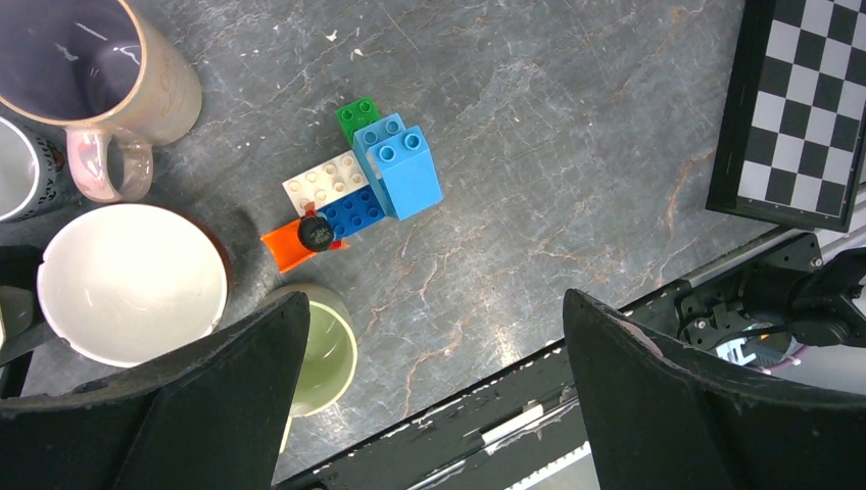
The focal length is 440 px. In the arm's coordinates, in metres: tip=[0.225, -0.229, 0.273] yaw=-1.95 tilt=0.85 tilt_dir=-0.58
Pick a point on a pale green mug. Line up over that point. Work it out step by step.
Pale green mug: at (329, 364)
Going straight down, the gripper lands at: (373, 252)
Gap right in the image ~ -0.040 m
Gap up in the image ~ -0.090 m
Image right, in the arm's axes = (cos(yaw), sin(yaw)) = (cos(-1.95), sin(-1.95)) = (-0.370, -0.929)
Image up, in the arm's axes = (-sin(yaw), cos(yaw)) = (0.929, -0.370)
Move = gap right * image right + gap up * image up = -0.040 * (-0.370, -0.929) + (-0.090) * (0.929, -0.370) = (-0.069, 0.070) m
Target = tip + move = (0.225, -0.229) + (-0.069, 0.070) = (0.156, -0.159) m
Length of the move = sqrt((-0.069)**2 + 0.070**2) = 0.098 m
Lined up before moving (within 0.02 m)? 0.098 >= 0.02, so no
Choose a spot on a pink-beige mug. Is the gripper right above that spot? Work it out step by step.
Pink-beige mug: at (97, 79)
Going straight down, the gripper lands at: (373, 252)
Gap right in the image ~ -0.211 m
Gap up in the image ~ 0.139 m
Image right, in the arm's axes = (cos(yaw), sin(yaw)) = (cos(-1.95), sin(-1.95)) = (-0.370, -0.929)
Image up, in the arm's axes = (-sin(yaw), cos(yaw)) = (0.929, -0.370)
Move = gap right * image right + gap up * image up = -0.211 * (-0.370, -0.929) + 0.139 * (0.929, -0.370) = (0.207, 0.145) m
Target = tip + move = (0.225, -0.229) + (0.207, 0.145) = (0.432, -0.084) m
Length of the move = sqrt(0.207**2 + 0.145**2) = 0.253 m
Lined up (within 0.02 m)? 0.253 >= 0.02, so no
